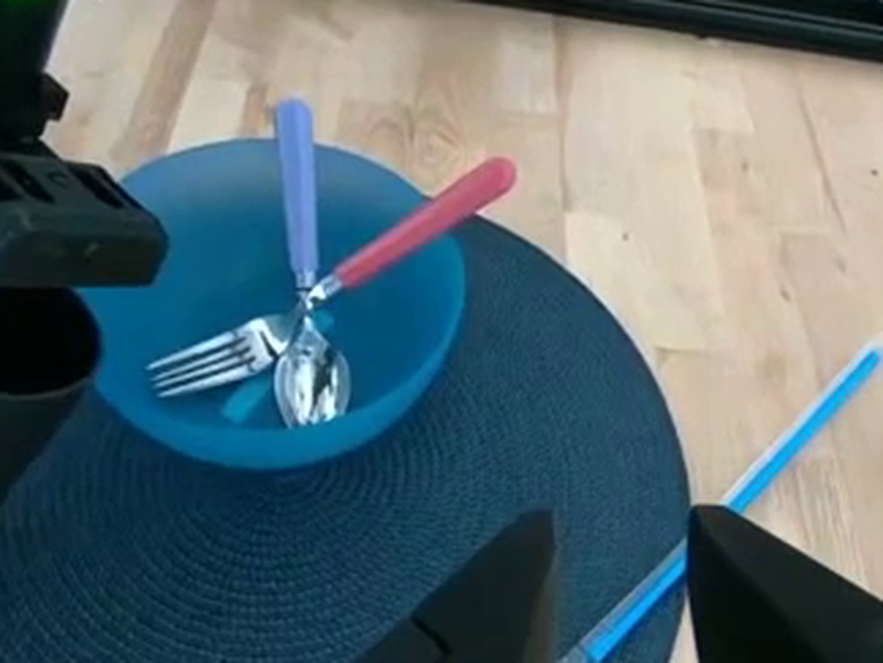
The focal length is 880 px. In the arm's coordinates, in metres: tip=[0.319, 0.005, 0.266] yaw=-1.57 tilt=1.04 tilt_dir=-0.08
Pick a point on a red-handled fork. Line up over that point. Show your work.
Red-handled fork: at (422, 221)
Going straight down, the gripper lands: below the image
Error right in the image ≈ -0.037 m
Error up in the image ≈ 0.260 m
Image right, in the arm's axes = (cos(yaw), sin(yaw)) = (cos(-1.57), sin(-1.57)) = (0.001, -1.000)
Image up, in the arm's axes = (-sin(yaw), cos(yaw)) = (1.000, 0.001)
Move = error right × image right + error up × image up = -0.037 × (0.001, -1.000) + 0.260 × (1.000, 0.001) = (0.260, 0.037) m
Goal = tip + move = (0.319, 0.005) + (0.260, 0.037) = (0.579, 0.042) m
Length of the move = √(0.260² + 0.037²) = 0.263 m
Lined up before the move (within 0.02 m)? 0.263 ≥ 0.02, so no
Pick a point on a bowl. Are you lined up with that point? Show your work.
Bowl: at (340, 305)
Going straight down, the gripper lands: below the image
Error right in the image ≈ -0.074 m
Error up in the image ≈ 0.254 m
Image right, in the arm's axes = (cos(yaw), sin(yaw)) = (cos(-1.57), sin(-1.57)) = (0.001, -1.000)
Image up, in the arm's axes = (-sin(yaw), cos(yaw)) = (1.000, 0.001)
Move = error right × image right + error up × image up = -0.074 × (0.001, -1.000) + 0.254 × (1.000, 0.001) = (0.254, 0.074) m
Goal = tip + move = (0.319, 0.005) + (0.254, 0.074) = (0.573, 0.079) m
Length of the move = √(0.254² + 0.074²) = 0.265 m
Lined up (within 0.02 m)? 0.265 ≥ 0.02, so no
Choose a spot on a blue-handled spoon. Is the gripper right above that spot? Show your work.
Blue-handled spoon: at (294, 183)
Going straight down, the gripper lands: below the image
Error right in the image ≈ -0.098 m
Error up in the image ≈ 0.281 m
Image right, in the arm's axes = (cos(yaw), sin(yaw)) = (cos(-1.57), sin(-1.57)) = (0.001, -1.000)
Image up, in the arm's axes = (-sin(yaw), cos(yaw)) = (1.000, 0.001)
Move = error right × image right + error up × image up = -0.098 × (0.001, -1.000) + 0.281 × (1.000, 0.001) = (0.281, 0.098) m
Goal = tip + move = (0.319, 0.005) + (0.281, 0.098) = (0.600, 0.103) m
Length of the move = √(0.281² + 0.098²) = 0.298 m
Lined up (within 0.02 m)? 0.298 ≥ 0.02, so no
